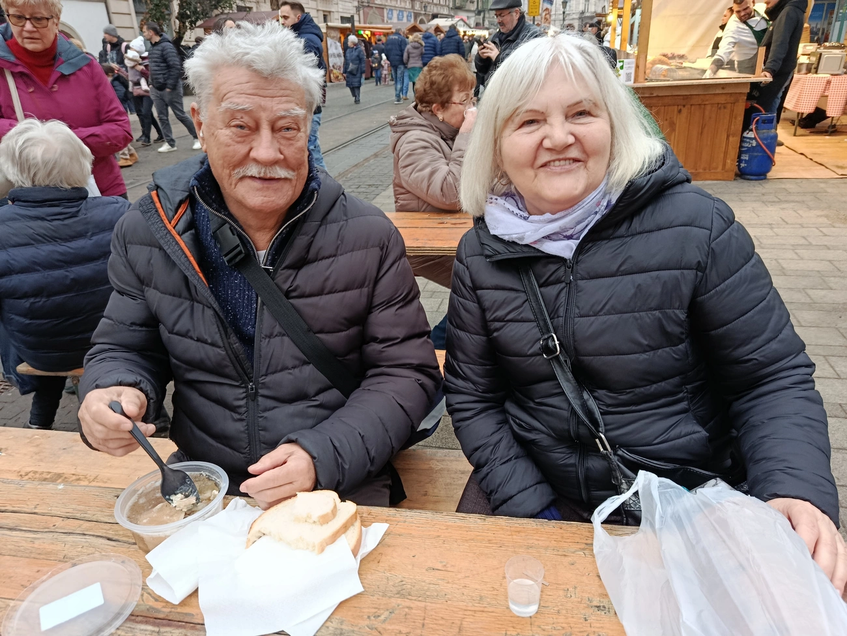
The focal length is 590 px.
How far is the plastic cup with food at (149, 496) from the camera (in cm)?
67.2
